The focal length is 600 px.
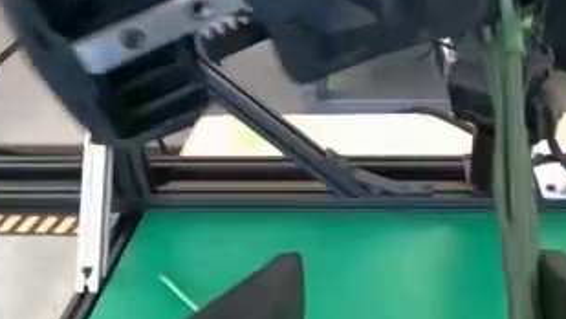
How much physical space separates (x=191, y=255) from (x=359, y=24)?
434mm

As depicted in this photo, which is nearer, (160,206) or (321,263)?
(321,263)

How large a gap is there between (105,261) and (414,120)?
0.372 metres

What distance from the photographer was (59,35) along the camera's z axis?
0.155 m

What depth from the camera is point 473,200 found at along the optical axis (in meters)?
0.553

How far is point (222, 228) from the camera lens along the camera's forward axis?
1.916 feet

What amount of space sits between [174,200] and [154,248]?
57 millimetres

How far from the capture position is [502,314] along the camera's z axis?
0.451 meters

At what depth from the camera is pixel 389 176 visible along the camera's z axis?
0.602 meters

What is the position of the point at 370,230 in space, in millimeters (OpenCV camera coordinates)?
(85, 67, 554)

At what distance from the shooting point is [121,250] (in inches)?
22.62

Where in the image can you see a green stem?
[502, 173]

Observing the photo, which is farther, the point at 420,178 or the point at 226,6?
the point at 420,178

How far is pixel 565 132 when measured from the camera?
2.113 ft

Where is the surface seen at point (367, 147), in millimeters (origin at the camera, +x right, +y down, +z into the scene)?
(95, -13, 651)

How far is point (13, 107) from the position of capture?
8.745ft

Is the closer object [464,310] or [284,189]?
[464,310]

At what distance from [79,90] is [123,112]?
12mm
